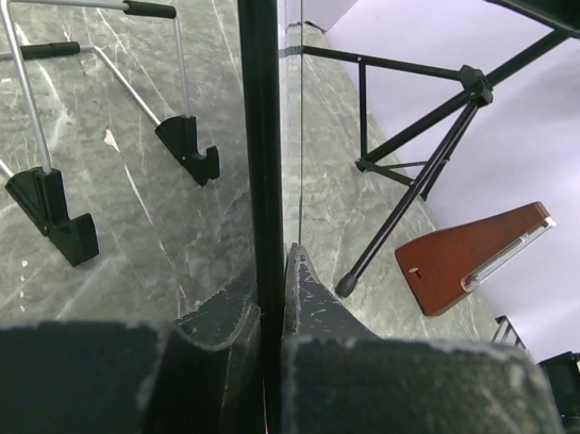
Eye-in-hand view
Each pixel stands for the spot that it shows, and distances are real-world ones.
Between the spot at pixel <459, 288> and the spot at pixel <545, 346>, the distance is 36.5 centimetres.
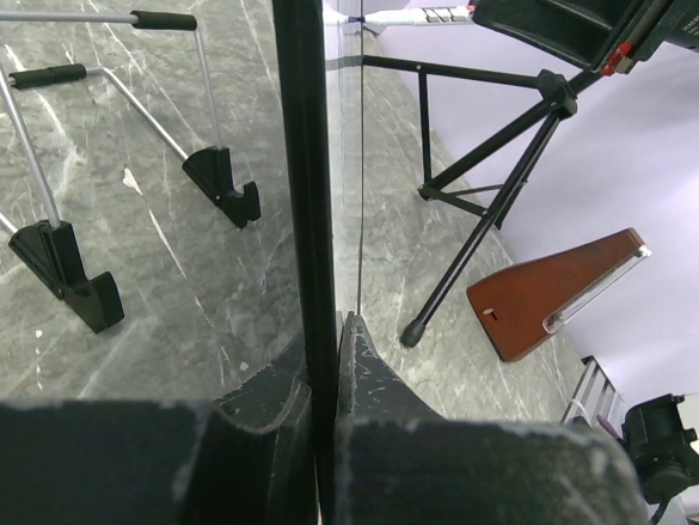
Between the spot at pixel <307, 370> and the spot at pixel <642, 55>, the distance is 29.2 centimetres.
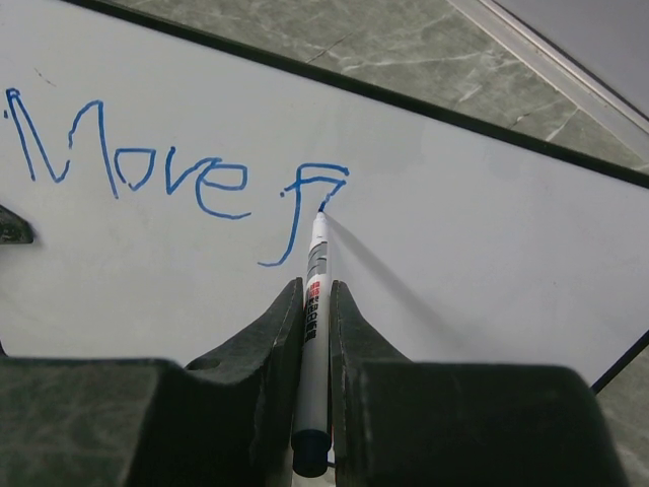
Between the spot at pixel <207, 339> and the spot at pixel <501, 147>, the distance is 21.5 centimetres.
